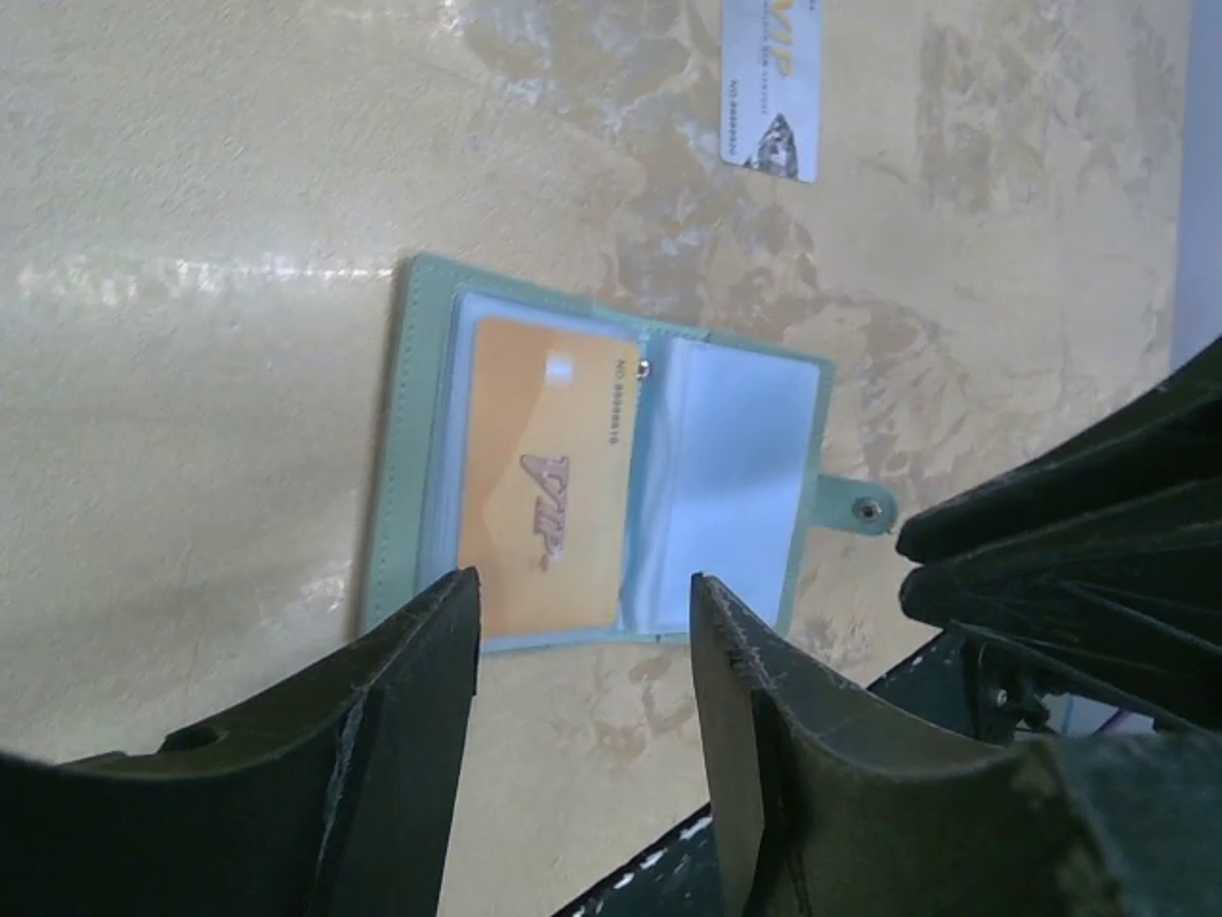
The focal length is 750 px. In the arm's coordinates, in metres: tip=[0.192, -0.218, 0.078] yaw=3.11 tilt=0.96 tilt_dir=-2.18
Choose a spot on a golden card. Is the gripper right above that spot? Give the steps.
Golden card: pixel (554, 392)
Going straight down, the gripper lands at: (447, 542)
Error right in the picture: about 0.031 m
Error up in the picture: about 0.039 m
Picture right, in the arm's axes = (cos(yaw), sin(yaw)) = (cos(3.11), sin(3.11)) = (-1.000, 0.032)
Picture up, in the arm's axes = (-sin(yaw), cos(yaw)) = (-0.032, -1.000)
Move = error right * picture right + error up * picture up = 0.031 * (-1.000, 0.032) + 0.039 * (-0.032, -1.000) = (-0.032, -0.038) m
Goal = tip + move = (0.192, -0.218) + (-0.032, -0.038) = (0.160, -0.256) m
Length of the move = sqrt((-0.032)^2 + (-0.038)^2) = 0.050 m
Lined up (within 0.02 m)? 0.050 >= 0.02, so no
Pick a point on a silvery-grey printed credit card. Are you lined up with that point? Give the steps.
Silvery-grey printed credit card: pixel (770, 37)
Going straight down, the gripper lands at: (447, 542)
Error right in the picture: about 0.128 m
Error up in the picture: about 0.167 m
Picture right, in the arm's axes = (cos(yaw), sin(yaw)) = (cos(3.11), sin(3.11)) = (-1.000, 0.032)
Picture up, in the arm's axes = (-sin(yaw), cos(yaw)) = (-0.032, -1.000)
Move = error right * picture right + error up * picture up = 0.128 * (-1.000, 0.032) + 0.167 * (-0.032, -1.000) = (-0.133, -0.163) m
Goal = tip + move = (0.192, -0.218) + (-0.133, -0.163) = (0.059, -0.381) m
Length of the move = sqrt((-0.133)^2 + (-0.163)^2) = 0.210 m
Lined up (within 0.02 m)? 0.210 >= 0.02, so no
